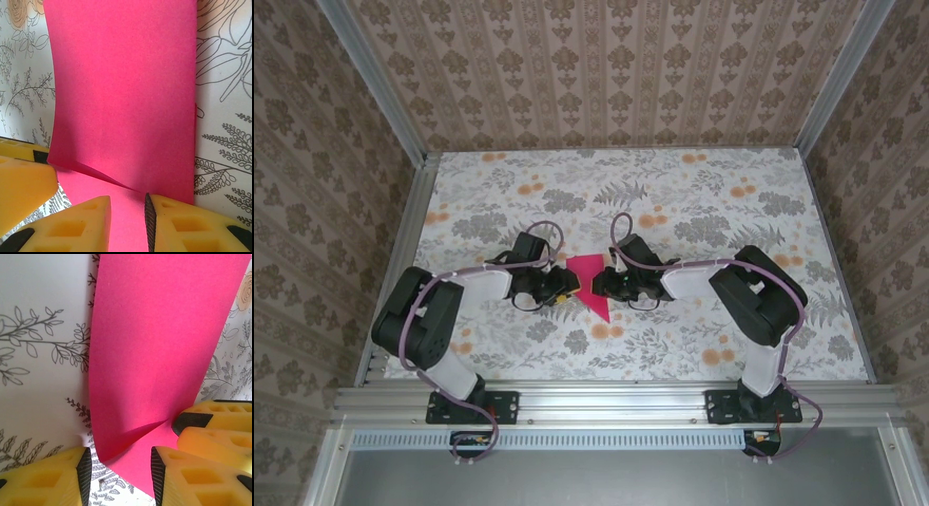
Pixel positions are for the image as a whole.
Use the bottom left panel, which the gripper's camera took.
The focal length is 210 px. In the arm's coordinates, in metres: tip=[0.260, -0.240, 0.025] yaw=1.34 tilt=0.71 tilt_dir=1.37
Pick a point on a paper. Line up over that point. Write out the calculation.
Paper: pixel (157, 343)
Where the gripper would land: (109, 445)
Error right in the picture ≈ 0.032 m
Error up in the picture ≈ 0.044 m
Picture right, in the arm's axes = (cos(yaw), sin(yaw)) = (cos(1.34), sin(1.34)) = (0.229, 0.973)
Picture up, in the arm's axes = (-sin(yaw), cos(yaw)) = (-0.973, 0.229)
Move = error right · picture right + error up · picture up = 0.032 · (0.229, 0.973) + 0.044 · (-0.973, 0.229) = (-0.035, 0.041) m
Goal = tip + move = (0.260, -0.240) + (-0.035, 0.041) = (0.225, -0.199) m
Length of the move = √((-0.035)² + 0.041²) = 0.054 m
Already lined up (within 0.02 m)? 0.054 ≥ 0.02, so no
